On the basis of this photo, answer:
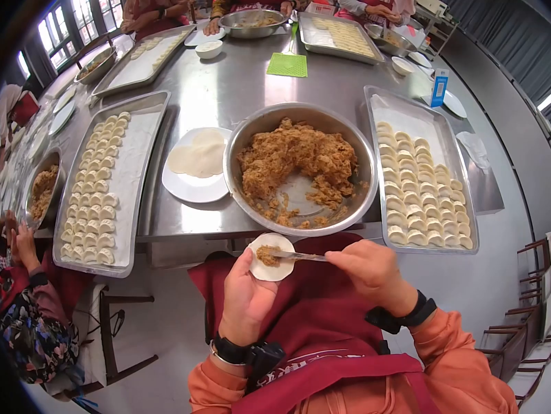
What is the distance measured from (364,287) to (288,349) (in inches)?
7.71

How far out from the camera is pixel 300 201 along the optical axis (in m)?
0.418

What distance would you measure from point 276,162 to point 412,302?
12.97 inches

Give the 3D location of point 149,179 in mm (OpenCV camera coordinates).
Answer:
(-308, -68, 445)

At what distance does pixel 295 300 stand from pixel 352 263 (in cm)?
24.0

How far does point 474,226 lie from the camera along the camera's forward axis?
1.234 feet

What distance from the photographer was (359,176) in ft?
1.307

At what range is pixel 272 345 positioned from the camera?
243 mm

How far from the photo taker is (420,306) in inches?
8.99

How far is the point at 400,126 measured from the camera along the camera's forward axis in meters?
0.511

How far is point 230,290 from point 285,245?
10.5 cm

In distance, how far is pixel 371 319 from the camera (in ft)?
0.906

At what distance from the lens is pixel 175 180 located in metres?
0.406

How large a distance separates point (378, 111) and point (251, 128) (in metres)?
0.386

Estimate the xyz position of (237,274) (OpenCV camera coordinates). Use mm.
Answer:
(-53, 89, 271)

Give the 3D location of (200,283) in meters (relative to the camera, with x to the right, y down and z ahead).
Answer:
(-0.174, 0.172, 0.439)

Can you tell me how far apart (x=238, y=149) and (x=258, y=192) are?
90mm

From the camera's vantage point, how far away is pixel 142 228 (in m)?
0.416
